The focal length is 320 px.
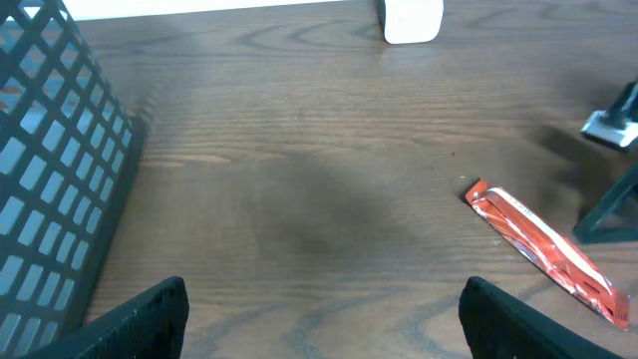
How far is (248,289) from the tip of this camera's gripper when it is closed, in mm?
267

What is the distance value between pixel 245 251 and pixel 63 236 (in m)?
0.165

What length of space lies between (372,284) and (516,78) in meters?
0.384

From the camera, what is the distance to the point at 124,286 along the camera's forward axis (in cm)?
34.3

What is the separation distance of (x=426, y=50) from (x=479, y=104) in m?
0.131

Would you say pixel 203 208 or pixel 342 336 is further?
pixel 203 208

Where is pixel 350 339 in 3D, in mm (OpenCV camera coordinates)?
(28, 155, 313)

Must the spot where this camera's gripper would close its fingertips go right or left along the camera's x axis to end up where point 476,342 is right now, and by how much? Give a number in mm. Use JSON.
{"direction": "right", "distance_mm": 42}

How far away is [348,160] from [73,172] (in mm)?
288

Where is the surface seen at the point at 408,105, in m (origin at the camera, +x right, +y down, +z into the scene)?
(0.123, -0.106, 0.461)

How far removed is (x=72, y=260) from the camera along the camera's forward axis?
29.3 centimetres

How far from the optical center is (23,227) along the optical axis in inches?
9.39

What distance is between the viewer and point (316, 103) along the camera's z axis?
18.42 inches

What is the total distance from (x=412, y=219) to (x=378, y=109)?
17.1cm

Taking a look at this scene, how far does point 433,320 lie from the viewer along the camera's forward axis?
0.319 m

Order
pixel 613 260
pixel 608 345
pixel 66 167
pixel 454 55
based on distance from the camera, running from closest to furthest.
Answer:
pixel 66 167 → pixel 608 345 → pixel 613 260 → pixel 454 55

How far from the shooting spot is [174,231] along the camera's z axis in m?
0.373

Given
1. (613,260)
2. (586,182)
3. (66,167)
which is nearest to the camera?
(66,167)

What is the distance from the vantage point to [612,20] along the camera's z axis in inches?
21.41

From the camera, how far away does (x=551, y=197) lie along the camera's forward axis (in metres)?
0.382

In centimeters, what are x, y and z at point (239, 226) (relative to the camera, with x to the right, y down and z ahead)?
(-9.5, 5.5, 37.4)

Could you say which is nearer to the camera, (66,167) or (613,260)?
(66,167)

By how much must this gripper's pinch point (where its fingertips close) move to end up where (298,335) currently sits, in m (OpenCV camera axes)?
(-0.022, 0.119, 0.220)

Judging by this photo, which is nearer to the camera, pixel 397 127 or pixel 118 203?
pixel 118 203

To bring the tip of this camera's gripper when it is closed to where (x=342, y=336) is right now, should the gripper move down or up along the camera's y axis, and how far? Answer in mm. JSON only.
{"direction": "down", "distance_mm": 119}

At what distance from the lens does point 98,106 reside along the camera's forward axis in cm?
32.1

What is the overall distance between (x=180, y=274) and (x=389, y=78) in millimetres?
387
